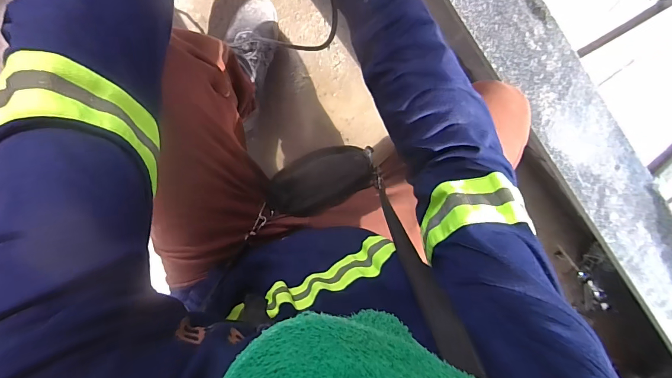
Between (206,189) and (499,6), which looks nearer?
(206,189)

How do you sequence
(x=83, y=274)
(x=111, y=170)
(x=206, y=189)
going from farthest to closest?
(x=206, y=189), (x=111, y=170), (x=83, y=274)

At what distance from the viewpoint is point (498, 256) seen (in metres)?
0.294

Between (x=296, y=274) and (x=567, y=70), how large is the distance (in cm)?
59.6

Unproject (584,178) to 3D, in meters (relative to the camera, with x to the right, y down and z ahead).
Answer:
(0.456, -0.020, 0.684)

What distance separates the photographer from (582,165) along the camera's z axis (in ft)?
2.220

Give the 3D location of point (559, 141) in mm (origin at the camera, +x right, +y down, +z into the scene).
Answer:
(401, -86, 663)

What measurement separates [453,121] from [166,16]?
0.284m

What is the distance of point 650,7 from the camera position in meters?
0.696

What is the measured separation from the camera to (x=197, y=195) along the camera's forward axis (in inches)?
16.88

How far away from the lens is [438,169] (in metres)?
0.357

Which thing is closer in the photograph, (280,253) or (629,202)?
(280,253)

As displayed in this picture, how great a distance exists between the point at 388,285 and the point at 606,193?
56.0cm

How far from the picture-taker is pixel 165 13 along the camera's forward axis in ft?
1.042

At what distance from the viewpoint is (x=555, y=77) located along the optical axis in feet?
2.136

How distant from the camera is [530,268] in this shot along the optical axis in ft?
0.968

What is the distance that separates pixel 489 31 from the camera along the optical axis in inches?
24.72

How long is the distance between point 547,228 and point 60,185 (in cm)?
110.8

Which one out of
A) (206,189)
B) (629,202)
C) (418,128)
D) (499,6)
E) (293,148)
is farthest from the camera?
(293,148)

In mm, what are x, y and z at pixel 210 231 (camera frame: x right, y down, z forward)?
(-166, 55, 464)

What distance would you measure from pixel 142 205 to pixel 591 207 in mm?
759

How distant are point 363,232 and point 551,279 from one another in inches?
8.21

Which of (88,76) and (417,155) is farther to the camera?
(417,155)
